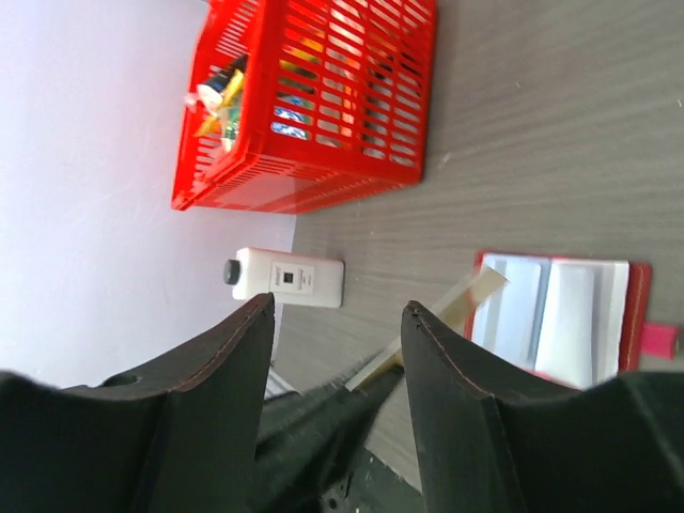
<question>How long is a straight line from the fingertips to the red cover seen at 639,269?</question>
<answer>25.4 cm</answer>
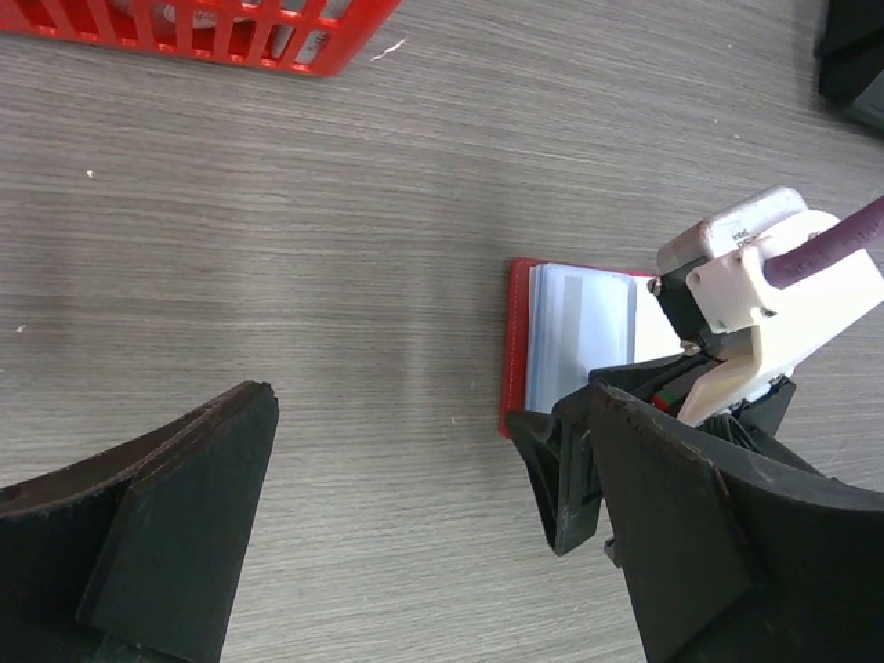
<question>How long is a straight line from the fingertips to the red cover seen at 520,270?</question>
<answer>17.4 cm</answer>
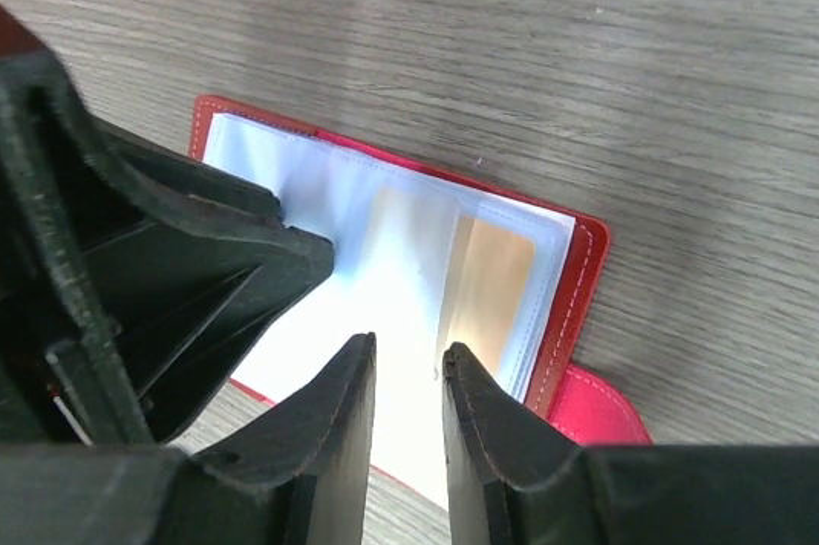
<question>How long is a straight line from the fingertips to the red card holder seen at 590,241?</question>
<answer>5.7 cm</answer>
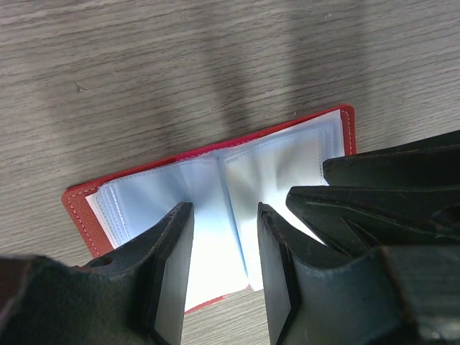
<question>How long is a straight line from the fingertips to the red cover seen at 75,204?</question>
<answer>7.5 cm</answer>
